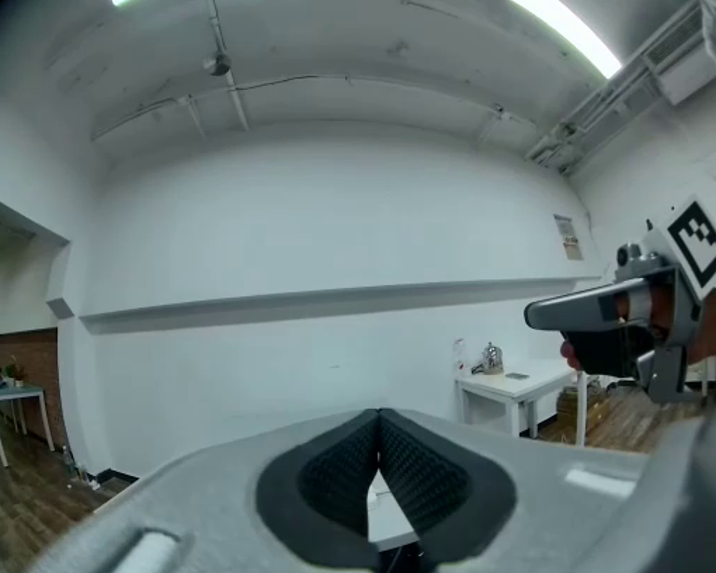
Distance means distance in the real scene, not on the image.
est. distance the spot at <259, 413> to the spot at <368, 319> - 3.1ft.
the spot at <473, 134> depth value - 6.2ft.
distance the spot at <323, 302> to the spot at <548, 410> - 7.9ft.
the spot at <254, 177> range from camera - 5.0ft.
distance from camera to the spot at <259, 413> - 3.7ft.
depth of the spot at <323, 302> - 4.8ft.
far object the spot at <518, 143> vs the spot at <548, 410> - The spot at <518, 143>.
